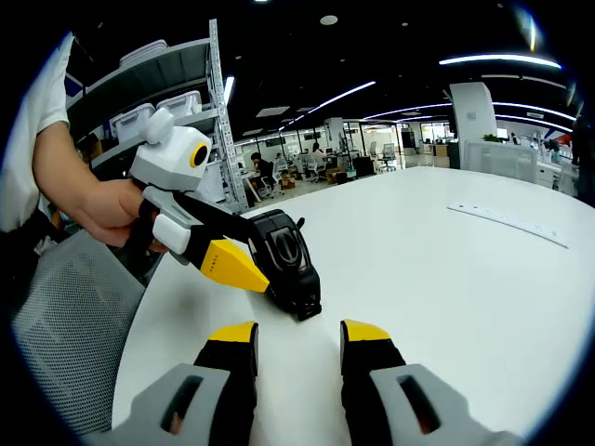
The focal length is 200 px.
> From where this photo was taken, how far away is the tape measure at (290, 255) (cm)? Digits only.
15.9
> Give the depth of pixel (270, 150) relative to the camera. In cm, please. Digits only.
528.1
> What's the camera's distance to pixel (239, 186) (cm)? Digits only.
98.9
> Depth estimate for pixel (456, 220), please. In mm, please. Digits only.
260
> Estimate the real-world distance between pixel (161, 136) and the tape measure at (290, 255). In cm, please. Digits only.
16.1
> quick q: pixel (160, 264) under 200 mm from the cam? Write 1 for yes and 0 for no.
0
